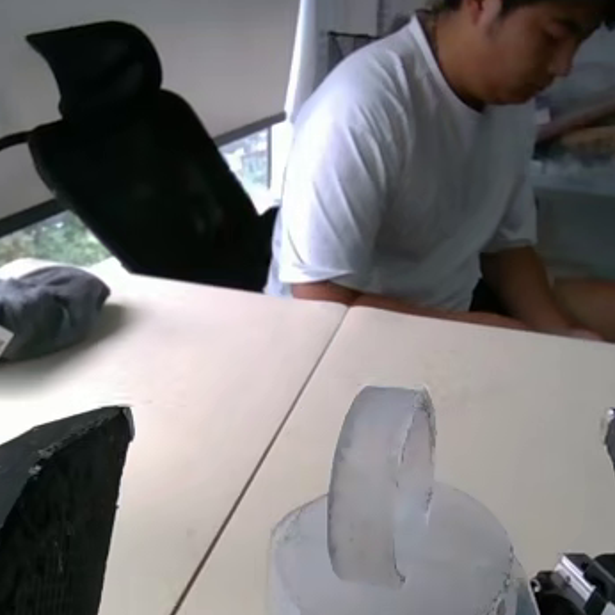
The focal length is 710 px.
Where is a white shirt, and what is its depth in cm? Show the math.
Position in the image: (404, 178)
Endpoints: (397, 296), (421, 25)
Span in pixels = √((421 - 397)² + (296 - 25)²) = 272 px
Actual span ≈ 36.3 cm
Distance = focal length × actual span / span in pixels = 710 × 36.3 / 272 = 94.8 cm
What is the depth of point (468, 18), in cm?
86.2
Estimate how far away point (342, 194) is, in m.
0.89
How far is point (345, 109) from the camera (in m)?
0.89
